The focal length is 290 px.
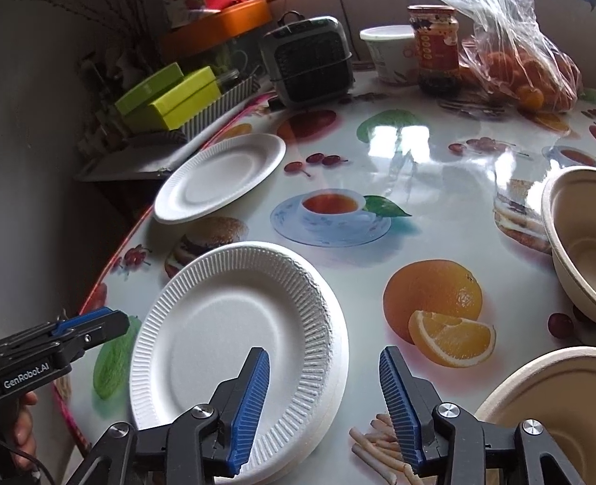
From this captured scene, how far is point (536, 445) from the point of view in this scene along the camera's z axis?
41 mm

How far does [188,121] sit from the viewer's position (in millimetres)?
498

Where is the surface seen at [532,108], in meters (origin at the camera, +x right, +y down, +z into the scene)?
(0.300, -0.191, 0.264)

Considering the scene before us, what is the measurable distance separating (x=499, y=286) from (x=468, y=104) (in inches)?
11.17

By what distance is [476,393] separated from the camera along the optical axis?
12.2 centimetres

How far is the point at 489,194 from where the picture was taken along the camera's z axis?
207 mm

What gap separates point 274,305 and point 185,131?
445 mm

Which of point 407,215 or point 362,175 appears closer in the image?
point 407,215

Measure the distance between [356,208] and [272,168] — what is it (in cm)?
10.3

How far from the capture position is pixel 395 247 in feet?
0.670

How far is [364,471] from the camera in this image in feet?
0.384

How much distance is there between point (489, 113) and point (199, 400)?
1.406 ft

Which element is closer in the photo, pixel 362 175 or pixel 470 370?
pixel 470 370

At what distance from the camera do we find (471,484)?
0.119 ft

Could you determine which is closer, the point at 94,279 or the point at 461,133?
the point at 461,133

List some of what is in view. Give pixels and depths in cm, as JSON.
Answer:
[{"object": "jar", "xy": [434, 46], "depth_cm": 28.8}, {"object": "small grey heater", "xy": [312, 65], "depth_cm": 35.9}, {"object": "white tub", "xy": [389, 50], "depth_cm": 35.4}, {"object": "white ribbed paper plate", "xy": [238, 335], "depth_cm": 19.8}]

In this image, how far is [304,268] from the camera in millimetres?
187

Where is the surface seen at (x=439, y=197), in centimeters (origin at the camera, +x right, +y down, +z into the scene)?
(11.6, -4.0, 22.1)
